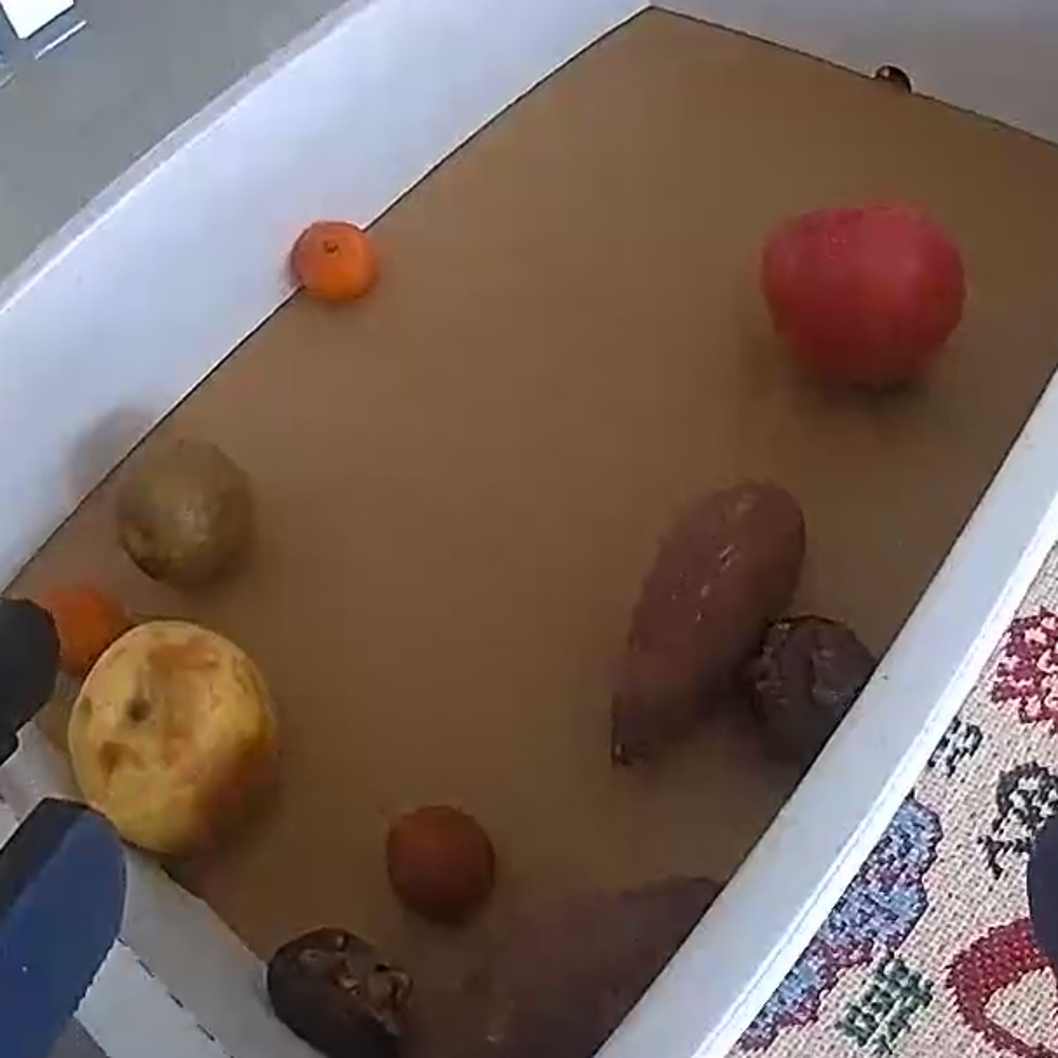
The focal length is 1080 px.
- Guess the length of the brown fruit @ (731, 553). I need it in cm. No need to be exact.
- Probably 8cm.
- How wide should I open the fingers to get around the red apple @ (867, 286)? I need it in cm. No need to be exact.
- Around 6cm, I'd say.
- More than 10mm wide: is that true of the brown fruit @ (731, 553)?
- Yes
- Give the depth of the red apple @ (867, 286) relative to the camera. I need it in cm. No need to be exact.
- Estimated at 31cm.
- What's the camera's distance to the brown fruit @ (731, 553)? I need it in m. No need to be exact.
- About 0.28m from the camera.
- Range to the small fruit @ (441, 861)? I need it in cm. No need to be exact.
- Estimated at 26cm.
